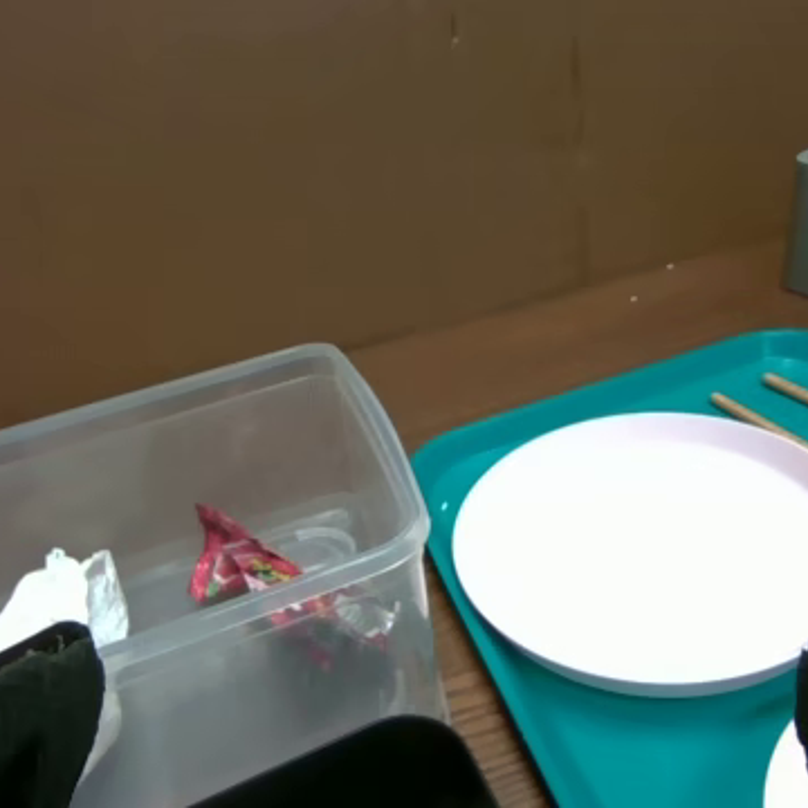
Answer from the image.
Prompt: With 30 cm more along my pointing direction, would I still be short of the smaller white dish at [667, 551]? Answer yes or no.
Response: no

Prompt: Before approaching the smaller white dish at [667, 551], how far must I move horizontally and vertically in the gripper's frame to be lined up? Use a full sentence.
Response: The alignment correction needed for the smaller white dish at [667, 551] in gripper coordinates is 10.1 cm right and 13.9 cm down.

